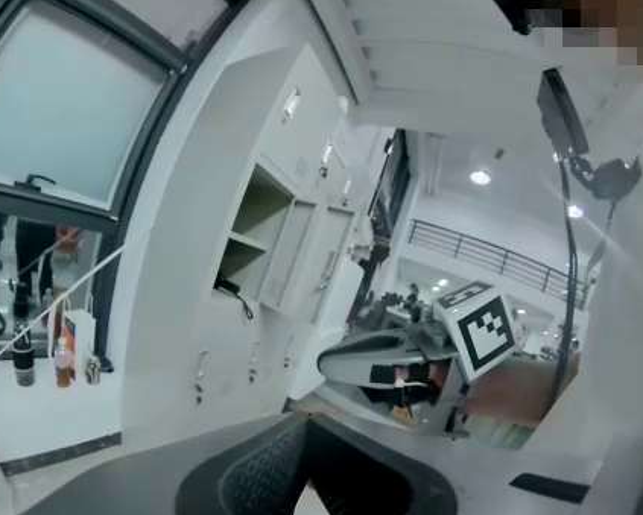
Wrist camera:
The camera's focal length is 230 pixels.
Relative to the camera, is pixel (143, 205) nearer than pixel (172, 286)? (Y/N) N
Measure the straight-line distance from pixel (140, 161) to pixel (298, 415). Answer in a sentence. The distance from pixel (140, 161) to pixel (298, 415) is 122.7 cm.
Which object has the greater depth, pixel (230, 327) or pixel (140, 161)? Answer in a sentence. Of pixel (230, 327) and pixel (140, 161), the more remote from the camera is pixel (140, 161).
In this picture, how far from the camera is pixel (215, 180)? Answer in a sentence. Pixel (215, 180) appears at a camera distance of 65.5 cm.
